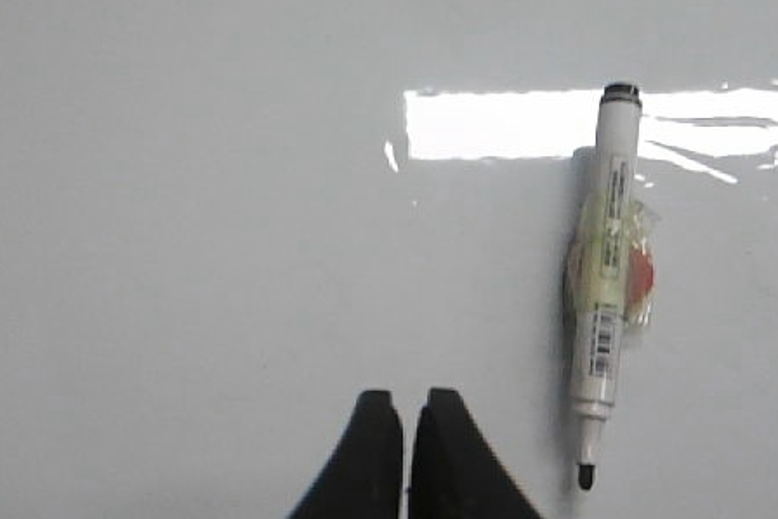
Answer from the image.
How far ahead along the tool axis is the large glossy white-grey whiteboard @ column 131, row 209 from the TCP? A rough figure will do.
Roughly 19 cm.

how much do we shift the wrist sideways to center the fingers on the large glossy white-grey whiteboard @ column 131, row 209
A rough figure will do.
Roughly 10 cm left.

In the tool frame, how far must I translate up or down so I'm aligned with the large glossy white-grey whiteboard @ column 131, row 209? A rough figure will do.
Go 4 cm down.

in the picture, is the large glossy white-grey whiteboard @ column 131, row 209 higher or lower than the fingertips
In the picture, the large glossy white-grey whiteboard @ column 131, row 209 appears higher than the fingertips.

